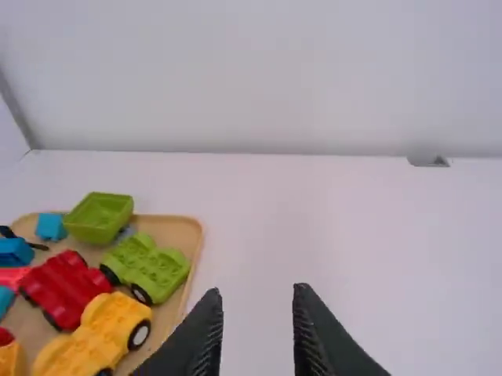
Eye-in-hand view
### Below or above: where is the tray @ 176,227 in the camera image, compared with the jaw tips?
above

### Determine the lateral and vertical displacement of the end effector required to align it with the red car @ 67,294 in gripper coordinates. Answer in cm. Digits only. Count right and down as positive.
-19.4, 15.7

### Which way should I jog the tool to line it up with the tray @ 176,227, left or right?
left

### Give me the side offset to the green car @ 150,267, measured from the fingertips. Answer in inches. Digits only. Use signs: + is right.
-4.7

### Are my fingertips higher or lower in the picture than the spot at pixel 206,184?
lower

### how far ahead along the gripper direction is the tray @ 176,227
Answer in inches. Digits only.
11.1

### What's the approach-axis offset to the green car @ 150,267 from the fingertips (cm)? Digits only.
19.5

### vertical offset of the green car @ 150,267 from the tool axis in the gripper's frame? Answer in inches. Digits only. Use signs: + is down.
6.0

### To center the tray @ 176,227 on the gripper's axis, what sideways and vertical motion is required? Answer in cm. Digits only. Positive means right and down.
-11.0, 15.5

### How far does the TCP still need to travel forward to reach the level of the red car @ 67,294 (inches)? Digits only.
6.3

